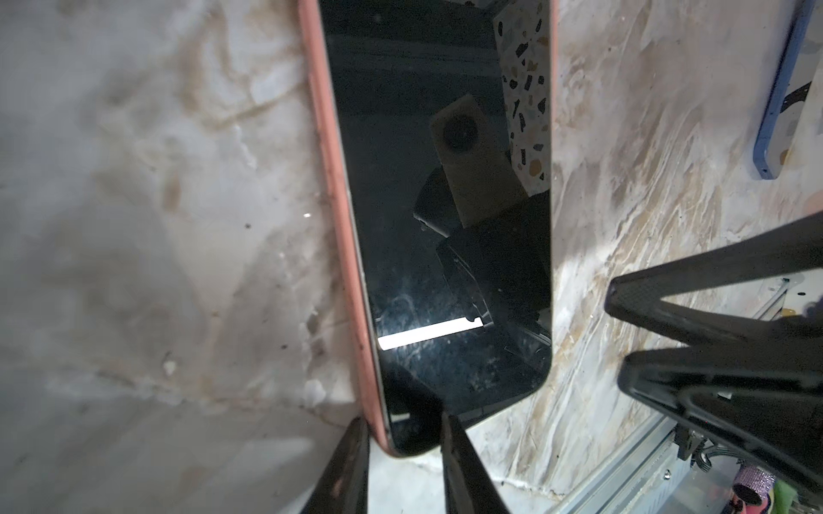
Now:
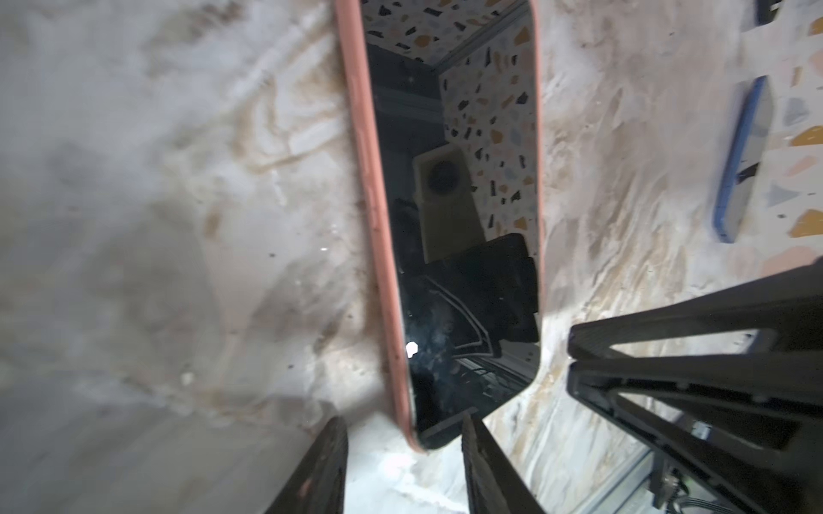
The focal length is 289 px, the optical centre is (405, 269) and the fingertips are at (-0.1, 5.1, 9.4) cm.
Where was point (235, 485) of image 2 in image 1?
[240, 471]
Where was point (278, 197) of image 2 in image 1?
[246, 157]
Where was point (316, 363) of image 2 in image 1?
[313, 341]
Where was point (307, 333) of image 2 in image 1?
[299, 310]
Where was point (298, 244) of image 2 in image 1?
[277, 212]
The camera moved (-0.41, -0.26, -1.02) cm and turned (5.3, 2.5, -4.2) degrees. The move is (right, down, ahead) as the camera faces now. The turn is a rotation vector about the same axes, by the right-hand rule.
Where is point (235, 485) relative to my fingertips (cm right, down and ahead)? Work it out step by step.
In image 1: (240, 471)
Lens distortion: small
With the camera's turn undone = (240, 471) rotated by (-5.3, -2.5, 4.2) degrees = (193, 506)
Shift in x = 193 - 235 = -42 px
Pixels from centre = 193 - 405 = -212 px
Depth = (focal length * move right - pixels from centre * move ahead) / shift = (289 * (-0.41) - (-212) * (-1.02)) / (-42) = (-118.49 - 216.24) / (-42) = -334.73 / (-42) = 8.0 cm
Right of the camera: about -4.7 cm
Down from the camera: about 5.6 cm
From the fingertips = (right, down, depth) - fingertips = (-4.7, 5.6, 8.0) - (-0.1, 5.1, 9.4) = (-4.6, 0.5, -1.4) cm
Between the fingers? maybe
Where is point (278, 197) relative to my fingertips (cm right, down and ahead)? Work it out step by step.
In image 1: (246, 157)
Lens distortion: small
With the camera's turn undone = (246, 157) rotated by (-5.3, -2.5, 4.2) degrees = (242, 173)
Shift in x = 242 - 278 = -36 px
Pixels from centre = 242 - 405 = -163 px
Depth = (focal length * move right - pixels from centre * move ahead) / shift = (289 * (-0.41) - (-163) * (-1.02)) / (-36) = (-118.49 - 166.26) / (-36) = -284.75 / (-36) = 7.9 cm
Right of the camera: about -3.5 cm
Down from the camera: about -1.8 cm
From the fingertips = (right, down, depth) - fingertips = (-3.5, -1.8, 7.9) - (-0.1, 5.1, 9.4) = (-3.4, -6.9, -1.5) cm
Between the fingers? no
